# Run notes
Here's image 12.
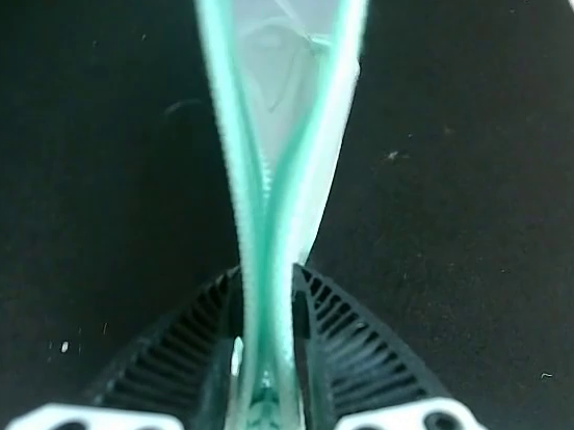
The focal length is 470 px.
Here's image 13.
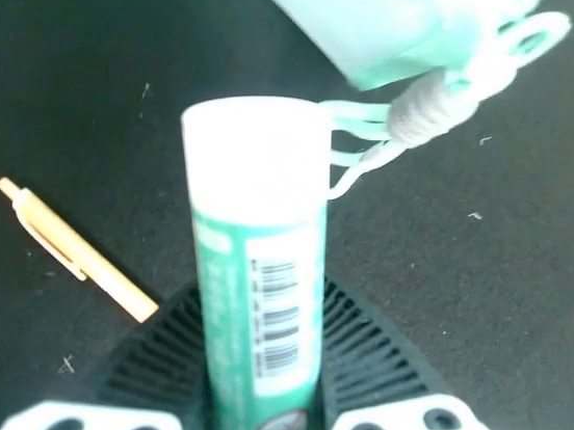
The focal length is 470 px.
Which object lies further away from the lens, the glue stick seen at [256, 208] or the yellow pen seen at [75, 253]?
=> yellow pen
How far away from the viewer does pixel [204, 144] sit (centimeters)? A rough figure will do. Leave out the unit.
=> 7
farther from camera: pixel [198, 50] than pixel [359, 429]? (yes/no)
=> Yes
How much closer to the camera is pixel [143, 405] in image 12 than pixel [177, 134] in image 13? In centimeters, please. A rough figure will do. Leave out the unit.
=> 19
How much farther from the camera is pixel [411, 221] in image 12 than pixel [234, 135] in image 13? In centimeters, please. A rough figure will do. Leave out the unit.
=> 21
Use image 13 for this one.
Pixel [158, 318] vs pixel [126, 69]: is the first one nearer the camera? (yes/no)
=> Yes
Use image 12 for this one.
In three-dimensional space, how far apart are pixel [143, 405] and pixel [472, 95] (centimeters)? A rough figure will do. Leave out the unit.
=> 27
